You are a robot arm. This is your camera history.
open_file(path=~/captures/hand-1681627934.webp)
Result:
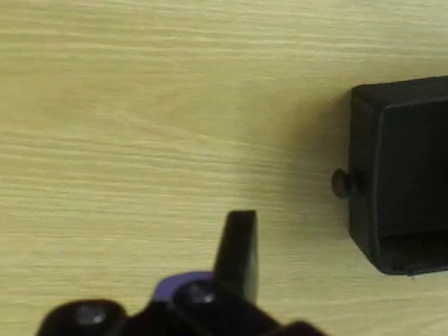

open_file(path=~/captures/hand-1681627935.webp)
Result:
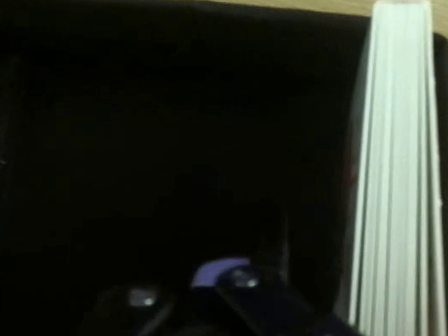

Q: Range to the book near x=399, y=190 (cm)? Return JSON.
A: {"result_cm": 13.8}
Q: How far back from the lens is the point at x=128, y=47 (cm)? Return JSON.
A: {"result_cm": 23.0}
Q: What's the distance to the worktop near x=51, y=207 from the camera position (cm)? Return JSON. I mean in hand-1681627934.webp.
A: {"result_cm": 50.8}
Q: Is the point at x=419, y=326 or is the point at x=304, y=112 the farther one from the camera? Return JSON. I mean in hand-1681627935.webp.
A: {"result": "point at x=304, y=112"}
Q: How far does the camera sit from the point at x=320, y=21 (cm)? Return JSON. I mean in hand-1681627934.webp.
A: {"result_cm": 47.5}
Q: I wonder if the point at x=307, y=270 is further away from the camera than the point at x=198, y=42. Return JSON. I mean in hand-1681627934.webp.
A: {"result": true}
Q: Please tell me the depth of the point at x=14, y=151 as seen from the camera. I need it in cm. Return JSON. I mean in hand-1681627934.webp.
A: {"result_cm": 49.1}
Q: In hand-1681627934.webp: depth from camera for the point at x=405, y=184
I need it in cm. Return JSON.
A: {"result_cm": 51.9}
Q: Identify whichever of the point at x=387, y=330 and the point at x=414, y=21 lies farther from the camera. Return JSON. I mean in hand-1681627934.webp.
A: {"result": "point at x=387, y=330"}
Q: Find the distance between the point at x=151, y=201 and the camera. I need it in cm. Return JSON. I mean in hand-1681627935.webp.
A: {"result_cm": 25.3}
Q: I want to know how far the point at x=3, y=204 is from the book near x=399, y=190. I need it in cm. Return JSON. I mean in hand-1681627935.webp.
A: {"result_cm": 17.4}
